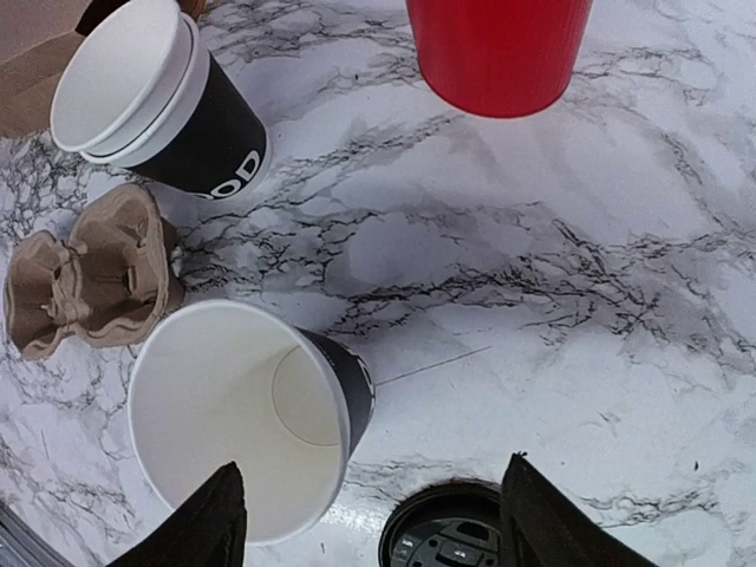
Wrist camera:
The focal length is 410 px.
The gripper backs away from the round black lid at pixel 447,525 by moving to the left.
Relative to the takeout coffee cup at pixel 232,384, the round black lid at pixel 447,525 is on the right in the image.
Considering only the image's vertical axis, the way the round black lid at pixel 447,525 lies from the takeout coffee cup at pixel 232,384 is down.
